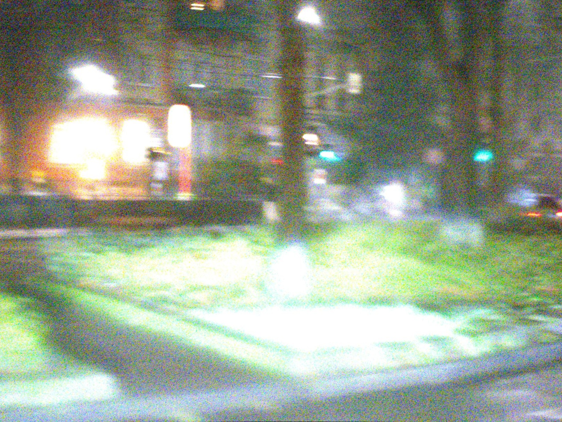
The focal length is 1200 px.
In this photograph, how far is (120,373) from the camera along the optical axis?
915 centimetres

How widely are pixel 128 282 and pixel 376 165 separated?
56.5 meters

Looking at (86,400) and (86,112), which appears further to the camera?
(86,112)

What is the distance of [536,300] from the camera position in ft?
45.4

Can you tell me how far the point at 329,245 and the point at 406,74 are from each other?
55.3m

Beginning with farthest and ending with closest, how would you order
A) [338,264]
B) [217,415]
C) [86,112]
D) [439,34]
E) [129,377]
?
[86,112] > [439,34] > [338,264] > [129,377] > [217,415]

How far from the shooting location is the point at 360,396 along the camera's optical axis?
358 inches

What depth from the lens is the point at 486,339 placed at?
10.6 meters

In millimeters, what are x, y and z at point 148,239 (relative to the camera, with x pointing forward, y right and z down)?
(15861, -1740, 375)

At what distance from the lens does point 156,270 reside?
13.5 meters

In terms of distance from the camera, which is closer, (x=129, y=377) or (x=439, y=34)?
(x=129, y=377)

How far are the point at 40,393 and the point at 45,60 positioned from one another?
5427cm

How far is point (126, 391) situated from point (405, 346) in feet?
9.21

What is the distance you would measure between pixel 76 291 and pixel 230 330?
3.76 meters

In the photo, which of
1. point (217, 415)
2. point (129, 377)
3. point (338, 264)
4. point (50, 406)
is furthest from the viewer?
point (338, 264)

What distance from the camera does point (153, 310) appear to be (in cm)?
1202

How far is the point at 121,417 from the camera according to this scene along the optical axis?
7.81 meters

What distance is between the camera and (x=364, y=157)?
235 ft

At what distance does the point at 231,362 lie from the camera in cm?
985

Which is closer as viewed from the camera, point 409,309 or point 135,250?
point 409,309

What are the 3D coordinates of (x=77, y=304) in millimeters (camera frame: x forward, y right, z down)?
(13433, -2263, 1026)

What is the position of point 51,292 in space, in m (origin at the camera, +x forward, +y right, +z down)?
(14.29, -2.72, 0.96)

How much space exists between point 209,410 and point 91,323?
4.31 meters
